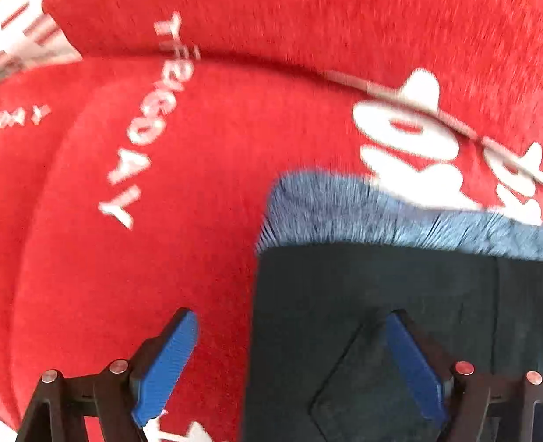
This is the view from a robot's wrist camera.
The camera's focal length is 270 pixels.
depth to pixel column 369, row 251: 12.7 centimeters
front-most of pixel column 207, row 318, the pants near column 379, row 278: the pants near column 379, row 278
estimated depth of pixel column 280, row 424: 11.1 centimeters
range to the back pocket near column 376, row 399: 11.2 centimeters
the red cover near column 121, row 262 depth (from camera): 19.2 centimeters
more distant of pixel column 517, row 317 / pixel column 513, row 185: pixel column 513, row 185
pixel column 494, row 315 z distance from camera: 13.8 centimeters
